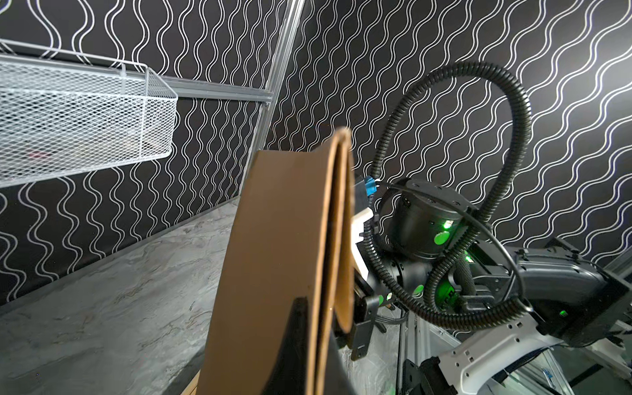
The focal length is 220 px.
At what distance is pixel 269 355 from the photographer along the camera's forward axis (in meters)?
0.106

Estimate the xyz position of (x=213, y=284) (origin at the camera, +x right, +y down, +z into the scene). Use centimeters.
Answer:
(-26.6, 20.8, 57.9)

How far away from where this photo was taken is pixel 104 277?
488 millimetres

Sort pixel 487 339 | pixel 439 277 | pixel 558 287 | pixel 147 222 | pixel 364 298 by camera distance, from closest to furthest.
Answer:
pixel 364 298 < pixel 439 277 < pixel 558 287 < pixel 487 339 < pixel 147 222

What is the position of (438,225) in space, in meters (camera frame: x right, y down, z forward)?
(0.119, 0.024, 0.220)

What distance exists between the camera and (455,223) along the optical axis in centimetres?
21.9

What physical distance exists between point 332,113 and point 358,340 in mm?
646

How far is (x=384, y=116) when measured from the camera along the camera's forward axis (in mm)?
659

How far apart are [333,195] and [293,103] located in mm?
767

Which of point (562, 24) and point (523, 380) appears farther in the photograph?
point (523, 380)

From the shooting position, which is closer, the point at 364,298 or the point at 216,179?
the point at 364,298

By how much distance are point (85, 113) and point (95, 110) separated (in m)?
0.011

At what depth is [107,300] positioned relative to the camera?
1.502ft

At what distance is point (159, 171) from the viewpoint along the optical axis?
22.53 inches

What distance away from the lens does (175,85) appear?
45.8 centimetres

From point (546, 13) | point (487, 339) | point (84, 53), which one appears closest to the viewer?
point (84, 53)

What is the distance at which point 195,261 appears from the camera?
2.000 ft

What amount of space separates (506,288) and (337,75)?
2.114 ft

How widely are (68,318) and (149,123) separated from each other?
0.379 metres

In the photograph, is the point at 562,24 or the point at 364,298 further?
the point at 562,24

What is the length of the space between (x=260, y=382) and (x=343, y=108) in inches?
27.71

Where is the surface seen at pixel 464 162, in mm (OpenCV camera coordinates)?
(397, -90, 599)

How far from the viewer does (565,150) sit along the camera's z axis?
51.2cm
